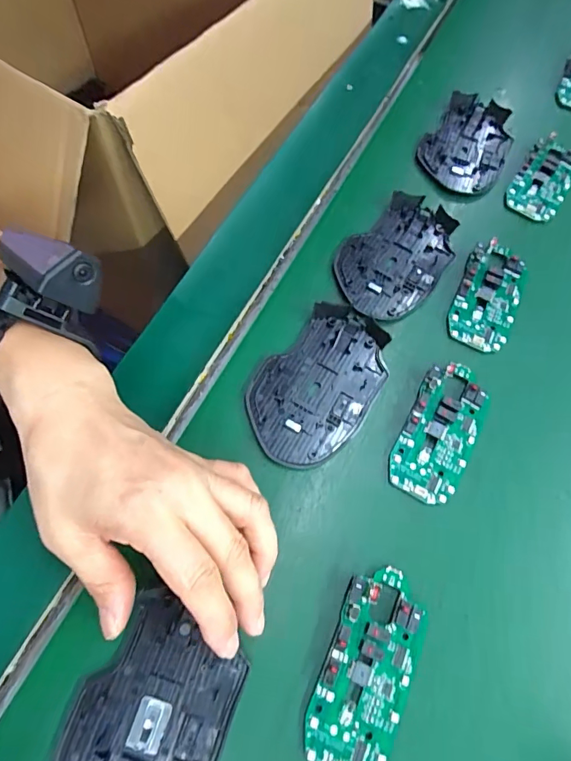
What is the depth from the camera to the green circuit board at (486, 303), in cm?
32.4
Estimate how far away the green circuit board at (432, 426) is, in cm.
28.2
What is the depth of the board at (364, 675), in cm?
23.0
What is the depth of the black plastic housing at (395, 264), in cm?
33.1
